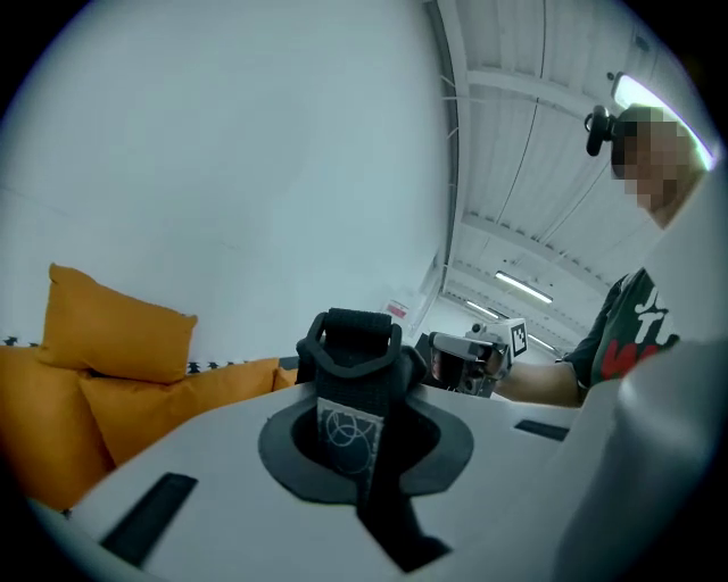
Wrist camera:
- Estimate the distance between the camera and pixel (x=449, y=159). (Unit: millimeters) Number only.
= 1389
- Guess how far pixel (x=432, y=142) is from the lens. (Unit: millimeters) Number only.
= 963
- From where the camera is, is pixel (x=230, y=248) the more distant one compared to pixel (x=241, y=341)? Write 1 for yes and 0 for no.
= 0
- Checking: how far is pixel (x=481, y=192) from my camera right now? (Unit: millimeters) Number only.
= 1581
- Pixel (x=476, y=199) is how far from the camera? (Unit: millimeters) Number only.
= 1725
- How far into the scene is pixel (x=248, y=155), counting from the camera? (Unit: millimeters) Number only.
= 276
